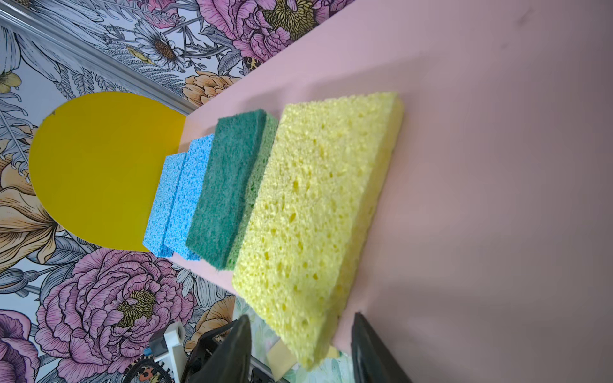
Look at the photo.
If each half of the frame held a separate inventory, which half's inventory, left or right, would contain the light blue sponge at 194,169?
Left
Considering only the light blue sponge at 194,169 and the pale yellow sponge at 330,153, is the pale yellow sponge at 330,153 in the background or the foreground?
The foreground
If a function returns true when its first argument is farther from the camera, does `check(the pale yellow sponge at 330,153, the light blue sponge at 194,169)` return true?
No
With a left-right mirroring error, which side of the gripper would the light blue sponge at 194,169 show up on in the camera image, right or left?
Right
